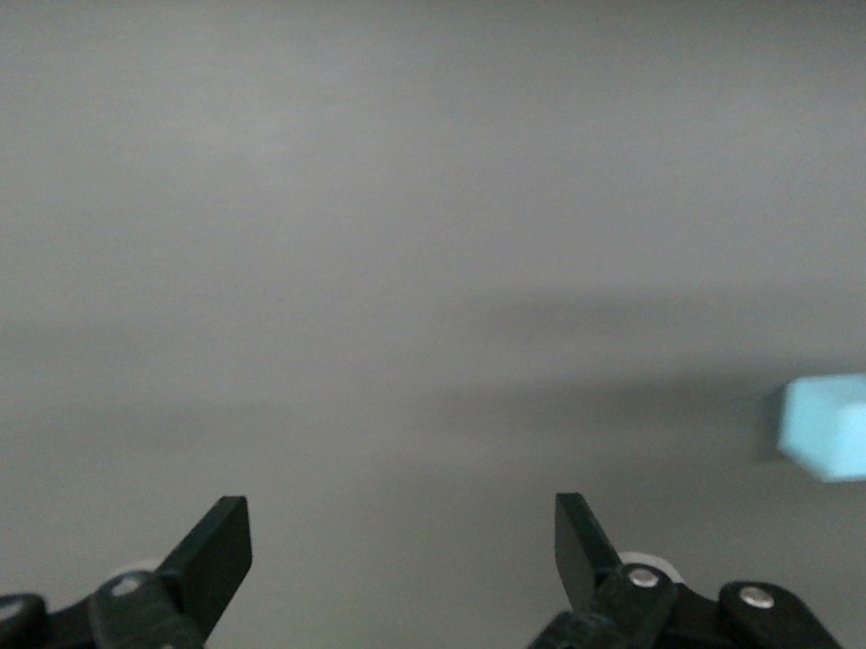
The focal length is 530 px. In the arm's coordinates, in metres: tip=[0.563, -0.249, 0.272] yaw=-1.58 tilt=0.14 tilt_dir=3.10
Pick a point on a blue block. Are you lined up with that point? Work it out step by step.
Blue block: at (822, 436)
Going straight down, the gripper lands at: (426, 331)
Offset right in the picture ≈ 0.315 m
Offset up in the picture ≈ -0.083 m
Picture right, in the arm's axes = (cos(yaw), sin(yaw)) = (cos(-1.58), sin(-1.58)) = (-0.009, -1.000)
Picture up, in the arm's axes = (-sin(yaw), cos(yaw)) = (1.000, -0.009)
Move = offset right · picture right + offset up · picture up = 0.315 · (-0.009, -1.000) + (-0.083) · (1.000, -0.009) = (-0.086, -0.314) m
Target = tip + move = (0.563, -0.249) + (-0.086, -0.314) = (0.477, -0.563) m
Length of the move = √((-0.086)² + (-0.314)²) = 0.326 m
Lined up (within 0.02 m)? 0.326 ≥ 0.02, so no
